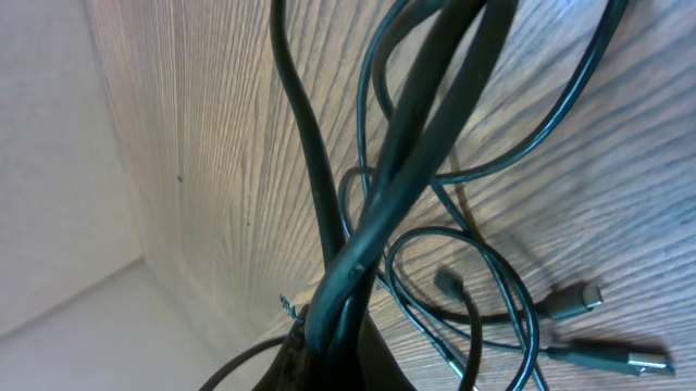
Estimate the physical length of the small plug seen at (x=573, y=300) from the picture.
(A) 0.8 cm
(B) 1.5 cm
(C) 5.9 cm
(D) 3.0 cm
D
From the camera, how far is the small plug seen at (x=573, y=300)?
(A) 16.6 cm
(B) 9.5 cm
A
